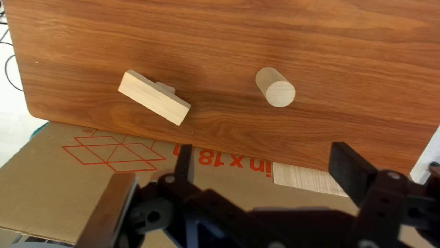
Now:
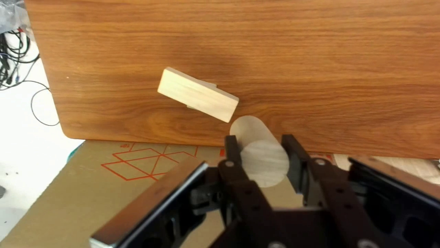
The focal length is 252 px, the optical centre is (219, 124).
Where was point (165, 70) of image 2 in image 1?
[126, 72]
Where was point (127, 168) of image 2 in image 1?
[86, 153]
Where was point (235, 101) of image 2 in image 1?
[187, 108]
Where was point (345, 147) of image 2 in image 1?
[282, 157]
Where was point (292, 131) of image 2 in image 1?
[238, 138]
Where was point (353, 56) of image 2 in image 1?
[294, 82]
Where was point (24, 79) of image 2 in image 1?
[2, 39]
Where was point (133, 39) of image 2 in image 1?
[102, 37]
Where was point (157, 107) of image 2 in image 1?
[120, 101]
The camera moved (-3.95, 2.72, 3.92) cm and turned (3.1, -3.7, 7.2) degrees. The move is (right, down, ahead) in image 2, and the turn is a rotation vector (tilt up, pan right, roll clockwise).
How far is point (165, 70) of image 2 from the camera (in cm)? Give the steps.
In image 1: (126, 72)
Lens distortion: small
Without the rotation = (126, 72) rotated by (-3.1, 3.7, -7.2) degrees = (140, 98)
Shift in y = 98 - 70 = 28 px
Pixels from centre = 98 - 124 = -26 px
Depth = (focal length * move down - pixels from centre * move ahead) / shift = (252 * 2.72 - (-26) * 3.92) / 28 = (685.44 - (-101.92)) / 28 = 787.36 / 28 = 28.1 cm
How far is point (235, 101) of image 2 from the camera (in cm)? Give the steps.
In image 1: (187, 108)
Lens distortion: small
Without the rotation = (187, 108) rotated by (-3.1, 3.7, -7.2) degrees = (203, 125)
Shift in x = 203 - 235 = -32 px
Pixels from centre = 203 - 219 = -16 px
Depth = (focal length * move right - pixels from centre * move ahead) / shift = (252 * (-3.95) - (-16) * 3.92) / (-32) = (-995.4 - (-62.72)) / (-32) = -932.68 / (-32) = 29.1 cm
